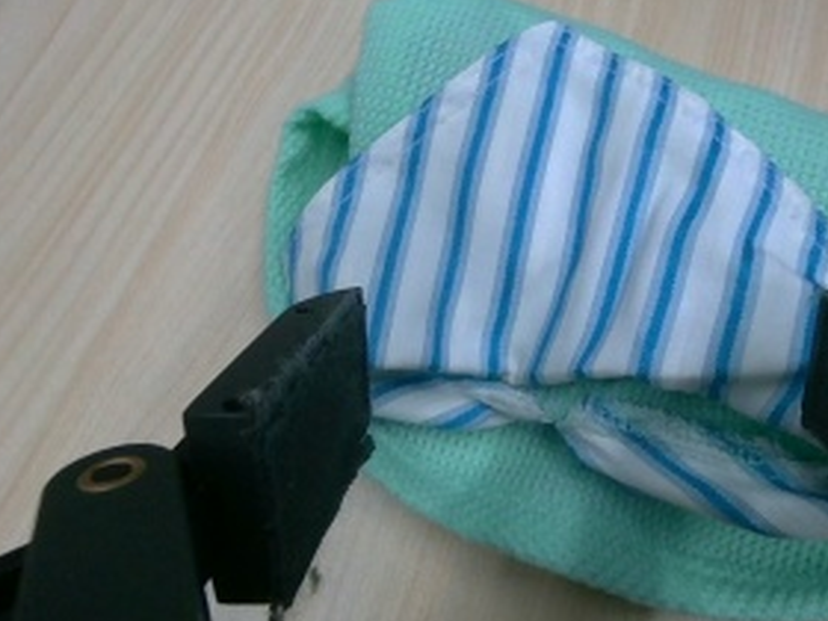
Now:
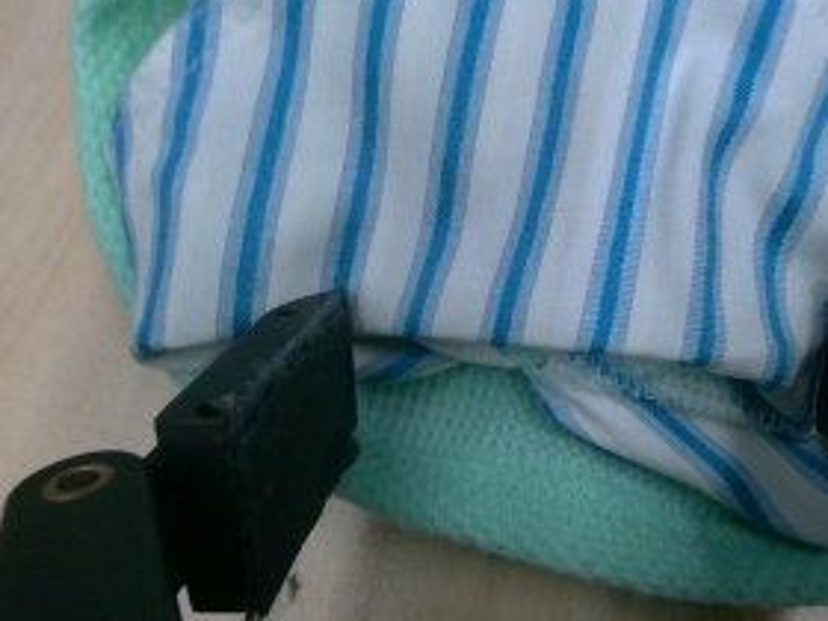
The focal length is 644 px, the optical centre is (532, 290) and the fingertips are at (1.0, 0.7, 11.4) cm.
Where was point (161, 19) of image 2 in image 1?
[326, 170]
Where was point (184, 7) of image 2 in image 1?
[346, 162]
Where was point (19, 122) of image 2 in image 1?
[213, 232]
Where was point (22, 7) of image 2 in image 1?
[224, 153]
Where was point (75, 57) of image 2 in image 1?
[270, 192]
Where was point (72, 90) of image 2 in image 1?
[264, 214]
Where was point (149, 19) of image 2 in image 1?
[317, 170]
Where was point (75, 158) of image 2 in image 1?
[260, 259]
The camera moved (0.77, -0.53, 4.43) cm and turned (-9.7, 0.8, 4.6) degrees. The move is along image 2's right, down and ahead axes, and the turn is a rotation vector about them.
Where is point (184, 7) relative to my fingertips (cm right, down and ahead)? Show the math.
Same point in image 1: (346, 162)
Lens distortion: small
Without the rotation = (346, 162) rotated by (9.7, -0.8, -4.6) degrees = (312, 60)
Disparity in x = 312 − 184 = 128 px
Pixels from centre = 312 − 532 = -220 px
Depth = (focal length × move right − pixels from centre × move ahead) ÷ disparity = (644 × 0.77 − (-220) × 4.43) ÷ 128 = (495.88 − (-974.6)) ÷ 128 = 1470.48 ÷ 128 = 11.5 cm
Right of the camera = (x − centre x) × depth ÷ focal length = (184 − 532) × 11.5 ÷ 644 = -6.2 cm
Down from the camera = (y − centre y) × depth ÷ focal length = (7 − 290) × 11.5 ÷ 644 = -5.1 cm
Offset = (right, down, depth) − fingertips = (-6.2, -5.1, 11.5) − (1.0, 0.7, 11.4) = (-7.2, -5.8, 0.1) cm
Between the fingers? no
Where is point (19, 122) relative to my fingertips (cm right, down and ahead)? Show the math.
Same point in image 1: (213, 232)
Lens distortion: small
Without the rotation = (213, 232) rotated by (9.7, -0.8, -4.6) degrees = (185, 146)
Disparity in x = 185 − 19 = 166 px
Pixels from centre = 185 − 532 = -347 px
Depth = (focal length × move right − pixels from centre × move ahead) ÷ disparity = (644 × 0.77 − (-347) × 4.43) ÷ 166 = (495.88 − (-1537.21)) ÷ 166 = 2033.09 ÷ 166 = 12.2 cm
Right of the camera = (x − centre x) × depth ÷ focal length = (19 − 532) × 12.2 ÷ 644 = -9.7 cm
Down from the camera = (y − centre y) × depth ÷ focal length = (122 − 290) × 12.2 ÷ 644 = -3.2 cm
Offset = (right, down, depth) − fingertips = (-9.7, -3.2, 12.2) − (1.0, 0.7, 11.4) = (-10.7, -3.9, 0.8) cm
Between the fingers? no
